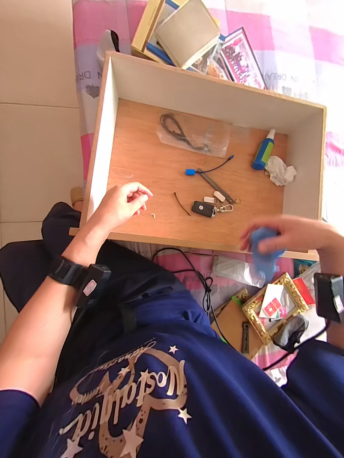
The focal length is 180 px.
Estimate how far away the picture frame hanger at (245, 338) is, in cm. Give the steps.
Edges: (245, 321), (245, 355)
Physical size ≈ 10.5 cm
Size in pixels = 355 - 321 = 34 px
Depth = focal length · physical size / size in pixels = 180 · 10.5 / 34 = 55.6 cm
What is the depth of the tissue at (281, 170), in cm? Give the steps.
Edges: (266, 164), (292, 181)
Physical size ≈ 9.4 cm
Size in pixels = √((292 - 266)² + (181 - 164)²) = 31 px
Depth = focal length · physical size / size in pixels = 180 · 9.4 / 31 = 54.6 cm
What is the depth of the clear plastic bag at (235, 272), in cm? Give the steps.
Edges: (212, 264), (264, 279)
Physical size ≈ 16.5 cm
Size in pixels = √((264 - 212)² + (279 - 264)²) = 54 px
Depth = focal length · physical size / size in pixels = 180 · 16.5 / 54 = 55.0 cm
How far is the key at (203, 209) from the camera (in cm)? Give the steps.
Edges: (191, 206), (215, 212)
Physical size ≈ 7.2 cm
Size in pixels = √((215 - 191)² + (212 - 206)²) = 25 px
Depth = focal length · physical size / size in pixels = 180 · 7.2 / 25 = 51.8 cm
